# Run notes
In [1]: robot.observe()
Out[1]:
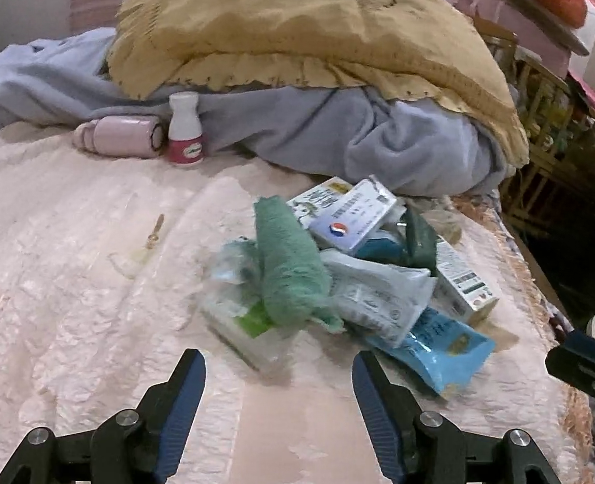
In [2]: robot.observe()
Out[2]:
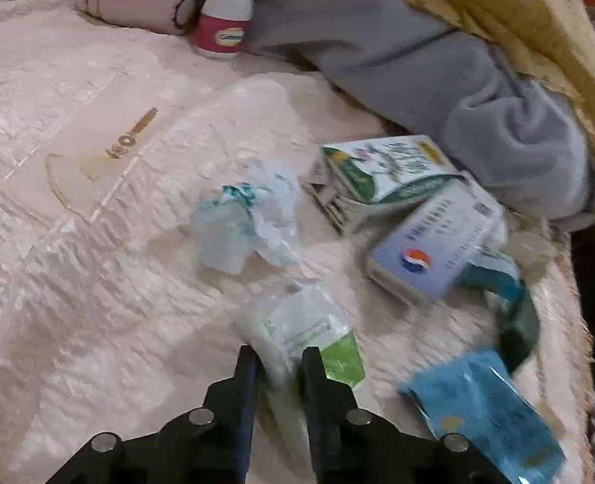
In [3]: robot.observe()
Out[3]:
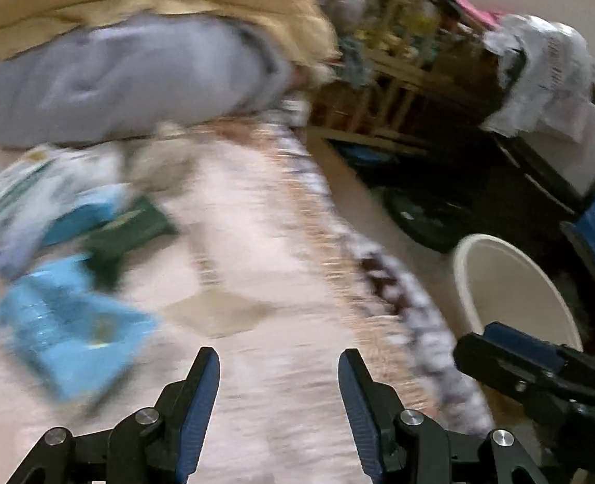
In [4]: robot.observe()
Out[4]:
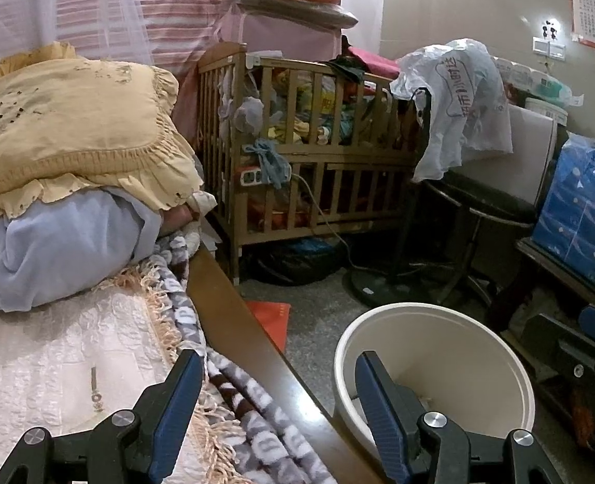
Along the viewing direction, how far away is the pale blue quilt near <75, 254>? 32.4 centimetres.
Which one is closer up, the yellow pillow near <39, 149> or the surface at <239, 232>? The yellow pillow near <39, 149>.
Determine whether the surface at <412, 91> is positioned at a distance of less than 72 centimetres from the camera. No.
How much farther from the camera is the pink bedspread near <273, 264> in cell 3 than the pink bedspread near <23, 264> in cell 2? 15.1 centimetres.
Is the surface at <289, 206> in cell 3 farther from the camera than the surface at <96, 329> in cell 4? No.
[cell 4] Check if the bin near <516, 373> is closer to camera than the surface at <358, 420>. No.
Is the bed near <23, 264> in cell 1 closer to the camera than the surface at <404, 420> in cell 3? No.
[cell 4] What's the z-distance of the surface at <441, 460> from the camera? 5.7 centimetres.
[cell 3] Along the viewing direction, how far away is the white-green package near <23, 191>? 19.8 centimetres.
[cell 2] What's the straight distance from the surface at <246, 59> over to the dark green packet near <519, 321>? 32.0 centimetres.
